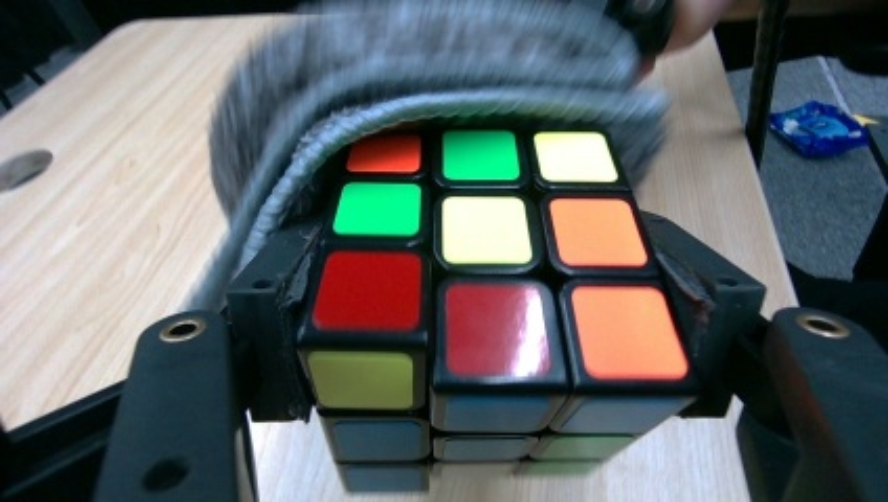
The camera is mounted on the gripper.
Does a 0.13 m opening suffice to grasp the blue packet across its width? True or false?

false

